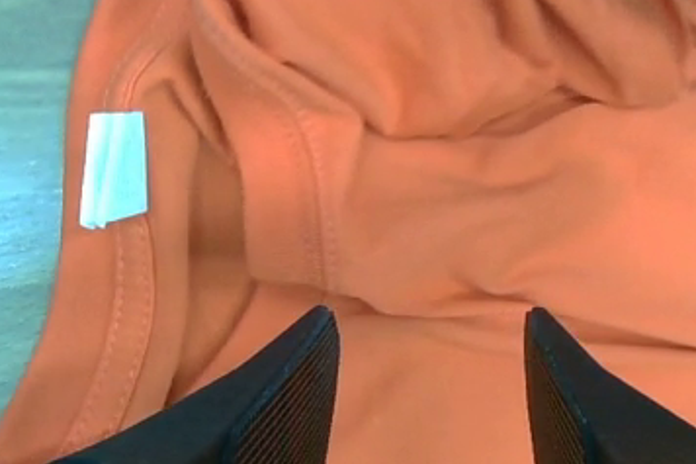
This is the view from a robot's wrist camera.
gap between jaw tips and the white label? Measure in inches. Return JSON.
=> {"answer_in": 3}
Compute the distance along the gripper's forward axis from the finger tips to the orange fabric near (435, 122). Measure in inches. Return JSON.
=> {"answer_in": 4}
